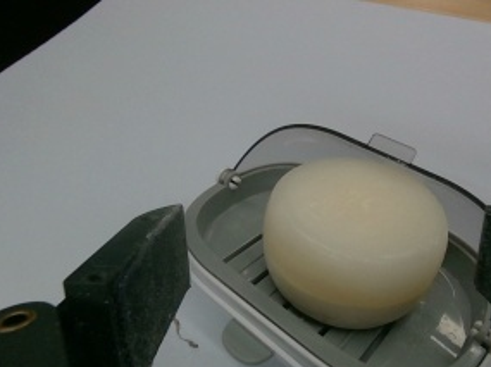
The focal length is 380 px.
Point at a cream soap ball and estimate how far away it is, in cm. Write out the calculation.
Position in the image: (323, 243)
Endpoints: (264, 243), (447, 243)
Size in the image = 447 - 264 = 183 px
True size: about 6.3 cm
Distance from the camera = focal length * true size / size in the image = 380 * 6.3 / 183 = 13.1 cm
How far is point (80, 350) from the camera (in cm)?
6.6
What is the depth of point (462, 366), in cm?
11.4
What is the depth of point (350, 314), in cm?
12.2
